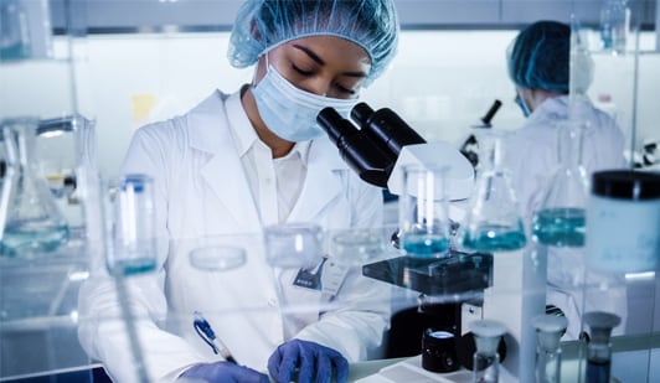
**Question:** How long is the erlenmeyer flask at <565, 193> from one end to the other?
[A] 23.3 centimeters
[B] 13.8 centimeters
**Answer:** B

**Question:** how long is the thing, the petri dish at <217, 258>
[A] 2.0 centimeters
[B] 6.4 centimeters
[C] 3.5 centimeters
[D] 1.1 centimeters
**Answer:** B

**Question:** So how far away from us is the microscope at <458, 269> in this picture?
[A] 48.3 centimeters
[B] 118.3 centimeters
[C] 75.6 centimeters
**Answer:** B

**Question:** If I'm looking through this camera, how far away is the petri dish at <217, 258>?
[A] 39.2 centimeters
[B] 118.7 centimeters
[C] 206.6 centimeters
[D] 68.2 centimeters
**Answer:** B

